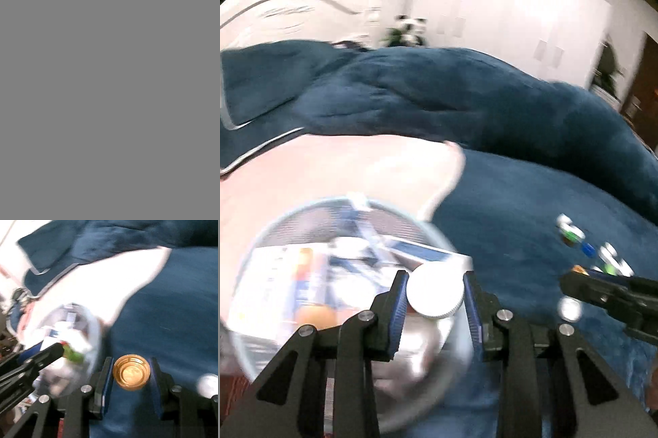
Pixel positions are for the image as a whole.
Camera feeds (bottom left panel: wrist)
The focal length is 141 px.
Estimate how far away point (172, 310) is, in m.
0.264
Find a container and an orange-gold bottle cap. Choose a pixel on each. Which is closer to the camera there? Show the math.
Container: pixel (94, 329), depth: about 22.9 cm
Orange-gold bottle cap: pixel (131, 373), depth: about 11.3 cm
Depths: 11.3 < 22.9
Answer: orange-gold bottle cap
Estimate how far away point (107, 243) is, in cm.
50.2
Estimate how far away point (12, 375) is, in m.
0.097
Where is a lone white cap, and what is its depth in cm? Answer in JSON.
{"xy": [213, 385], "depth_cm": 16.3}
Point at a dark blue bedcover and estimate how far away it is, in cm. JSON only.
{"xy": [188, 331], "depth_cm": 22.6}
